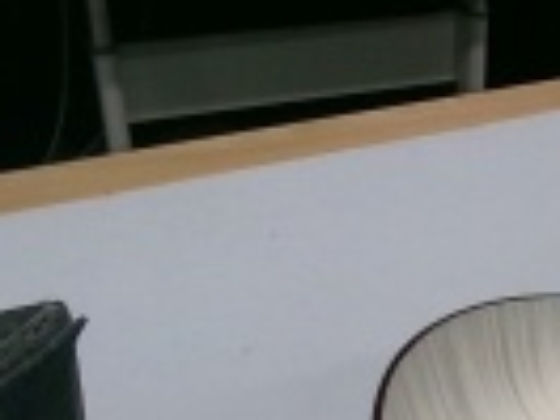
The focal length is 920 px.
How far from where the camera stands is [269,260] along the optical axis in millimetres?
397

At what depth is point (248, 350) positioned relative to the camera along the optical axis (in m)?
0.338

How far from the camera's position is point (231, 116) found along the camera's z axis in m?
1.834

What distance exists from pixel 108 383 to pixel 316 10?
1.541 meters

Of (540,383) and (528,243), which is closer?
(540,383)

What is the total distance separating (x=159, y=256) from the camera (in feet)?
1.330

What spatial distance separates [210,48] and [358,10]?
0.296 meters

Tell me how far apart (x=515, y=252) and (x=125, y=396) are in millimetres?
174

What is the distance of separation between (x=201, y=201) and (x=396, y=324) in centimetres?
14.1

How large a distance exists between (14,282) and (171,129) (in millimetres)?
1430

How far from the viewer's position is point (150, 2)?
5.617 feet

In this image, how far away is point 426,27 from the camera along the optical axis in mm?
1862

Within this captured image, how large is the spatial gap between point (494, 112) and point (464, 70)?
137.0 centimetres

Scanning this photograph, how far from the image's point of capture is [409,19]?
184.3 centimetres

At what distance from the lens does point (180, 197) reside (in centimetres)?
45.6

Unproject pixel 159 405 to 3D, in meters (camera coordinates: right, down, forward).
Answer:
(-0.039, 0.065, 0.312)

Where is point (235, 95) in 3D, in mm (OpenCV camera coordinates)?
(-76, -213, 1810)

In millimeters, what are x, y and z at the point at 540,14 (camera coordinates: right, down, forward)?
(551, -413, 1923)

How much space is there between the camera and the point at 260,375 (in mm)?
323
